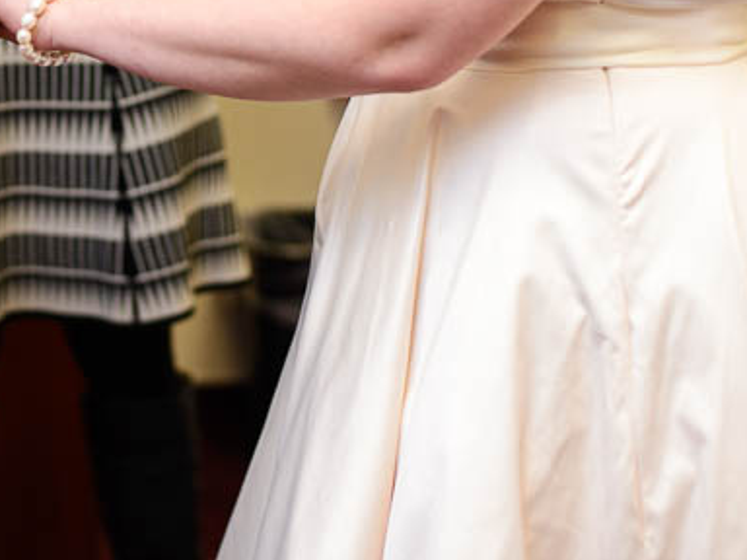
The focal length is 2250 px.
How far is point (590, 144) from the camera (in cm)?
158.4
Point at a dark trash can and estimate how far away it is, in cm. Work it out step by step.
Position in the image: (277, 288)
Edge pixels: (259, 422), (286, 205)
Size in pixels = √((286 - 259)² + (422 - 205)²) = 219 px
Actual size ≈ 29.8 cm
Depth = focal length × actual size / size in pixels = 2250 × 29.8 / 219 = 306.2 cm
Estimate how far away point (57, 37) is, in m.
1.66
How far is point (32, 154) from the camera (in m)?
2.25
